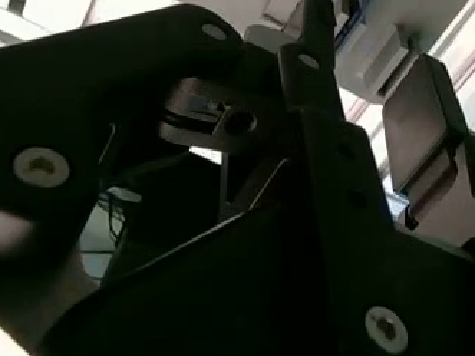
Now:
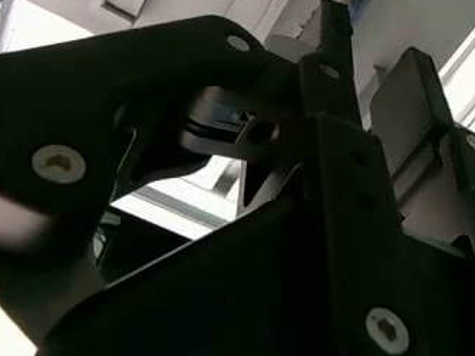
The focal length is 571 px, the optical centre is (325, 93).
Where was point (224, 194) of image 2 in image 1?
hidden
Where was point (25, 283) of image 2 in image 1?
on the gripper
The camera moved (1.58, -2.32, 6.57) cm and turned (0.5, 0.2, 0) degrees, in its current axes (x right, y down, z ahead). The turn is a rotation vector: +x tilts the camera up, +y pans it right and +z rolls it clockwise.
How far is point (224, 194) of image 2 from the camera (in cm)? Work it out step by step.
In image 1: hidden, so can't triangulate
Estimated depth ~ 29.3 cm
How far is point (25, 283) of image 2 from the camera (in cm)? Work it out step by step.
In image 1: it moves with the camera, so can't triangulate
Estimated depth ~ 6.7 cm
